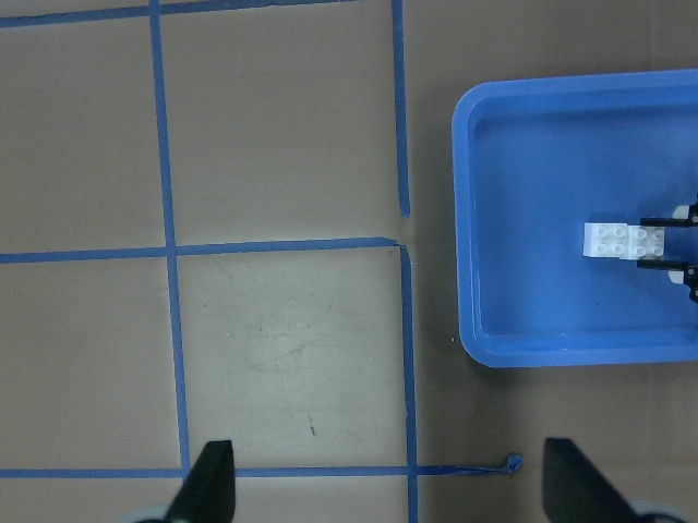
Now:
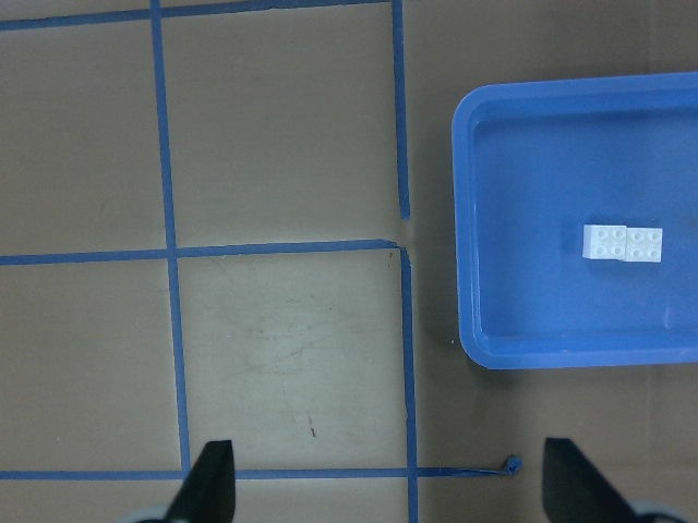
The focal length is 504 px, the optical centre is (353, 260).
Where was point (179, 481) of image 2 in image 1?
[179, 479]
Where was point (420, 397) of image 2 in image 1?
[420, 395]
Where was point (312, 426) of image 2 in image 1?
[312, 424]
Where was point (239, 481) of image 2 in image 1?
[239, 479]
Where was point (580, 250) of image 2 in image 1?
[580, 248]
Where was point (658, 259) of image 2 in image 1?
[661, 257]
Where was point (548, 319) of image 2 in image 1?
[548, 317]
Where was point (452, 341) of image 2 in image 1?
[451, 339]
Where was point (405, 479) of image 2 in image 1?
[404, 478]
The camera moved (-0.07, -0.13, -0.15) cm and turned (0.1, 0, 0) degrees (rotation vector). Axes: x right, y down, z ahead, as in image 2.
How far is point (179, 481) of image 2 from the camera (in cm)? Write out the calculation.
Match in image 1: (179, 479)
Lens distortion: small
Without the rotation = (179, 479) rotated by (-0.1, 0, 0) degrees = (179, 480)
Parallax in y = 480 − 481 = -1 px, too small to triangulate
Depth by eye ≈ 54.4 cm
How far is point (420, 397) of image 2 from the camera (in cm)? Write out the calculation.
Match in image 1: (420, 395)
Lens distortion: small
Without the rotation = (420, 395) rotated by (-0.1, 0, 0) degrees = (420, 396)
Parallax in y = 396 − 397 = -1 px, too small to triangulate
Depth by eye ≈ 52.0 cm
